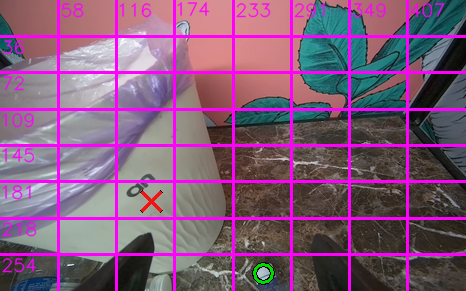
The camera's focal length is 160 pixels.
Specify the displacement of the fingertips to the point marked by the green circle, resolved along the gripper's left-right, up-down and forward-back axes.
right 5.0 cm / down 16.7 cm / forward 7.4 cm

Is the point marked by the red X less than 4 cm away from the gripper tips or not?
no

